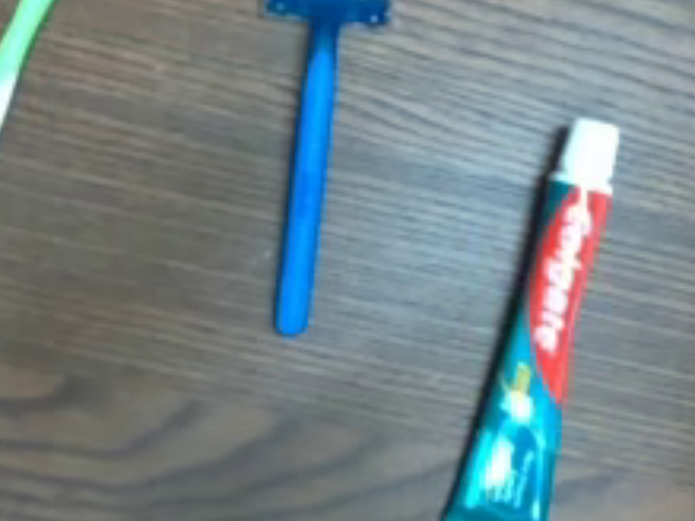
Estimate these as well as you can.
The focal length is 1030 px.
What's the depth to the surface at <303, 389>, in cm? about 34.5 cm
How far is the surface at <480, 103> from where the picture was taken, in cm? about 34.7 cm
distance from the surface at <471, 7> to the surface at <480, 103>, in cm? about 3.3 cm
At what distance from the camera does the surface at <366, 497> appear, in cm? about 34.6 cm
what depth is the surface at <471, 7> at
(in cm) about 34.6 cm
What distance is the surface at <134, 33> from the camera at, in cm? about 34.2 cm
